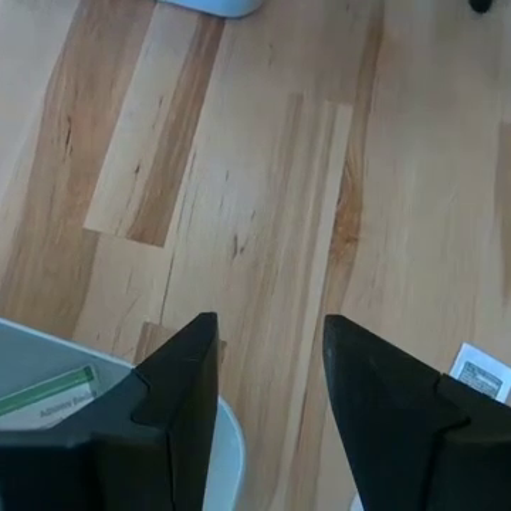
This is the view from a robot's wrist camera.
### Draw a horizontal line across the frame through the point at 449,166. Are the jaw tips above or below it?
below

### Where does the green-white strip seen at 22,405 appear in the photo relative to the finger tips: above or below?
below

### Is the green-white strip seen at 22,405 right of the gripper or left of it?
left

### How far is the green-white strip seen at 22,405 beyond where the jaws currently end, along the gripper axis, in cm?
8.0 centimetres

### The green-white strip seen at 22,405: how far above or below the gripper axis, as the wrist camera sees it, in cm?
8.1 centimetres down

